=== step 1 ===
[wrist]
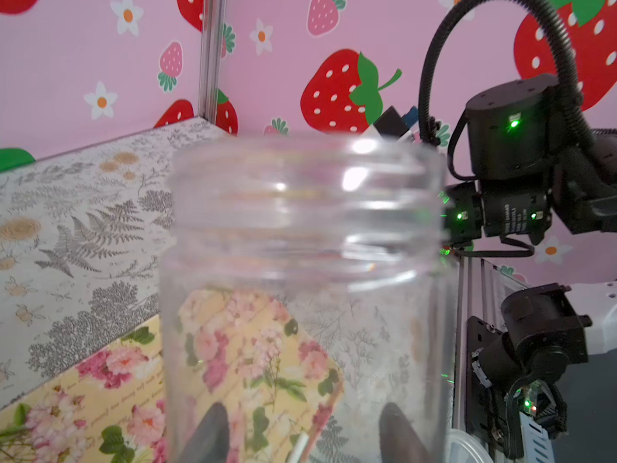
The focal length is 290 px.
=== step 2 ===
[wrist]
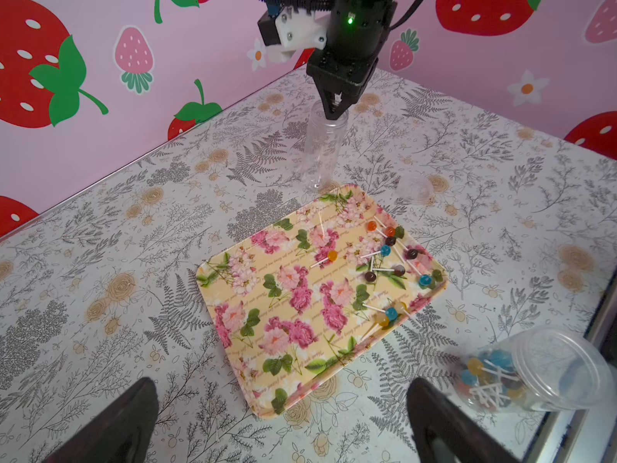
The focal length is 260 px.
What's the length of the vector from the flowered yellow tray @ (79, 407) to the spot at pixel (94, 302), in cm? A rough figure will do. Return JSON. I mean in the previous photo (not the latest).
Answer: {"value_cm": 11}
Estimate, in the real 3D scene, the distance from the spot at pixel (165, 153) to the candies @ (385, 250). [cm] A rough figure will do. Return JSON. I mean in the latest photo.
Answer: {"value_cm": 47}
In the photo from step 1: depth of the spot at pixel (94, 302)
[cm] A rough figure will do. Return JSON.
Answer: {"value_cm": 33}
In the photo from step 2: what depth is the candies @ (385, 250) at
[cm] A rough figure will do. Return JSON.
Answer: {"value_cm": 38}
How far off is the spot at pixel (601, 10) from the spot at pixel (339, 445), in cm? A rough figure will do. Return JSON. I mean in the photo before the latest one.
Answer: {"value_cm": 63}
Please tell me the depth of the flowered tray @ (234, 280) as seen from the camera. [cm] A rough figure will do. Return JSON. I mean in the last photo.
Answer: {"value_cm": 36}
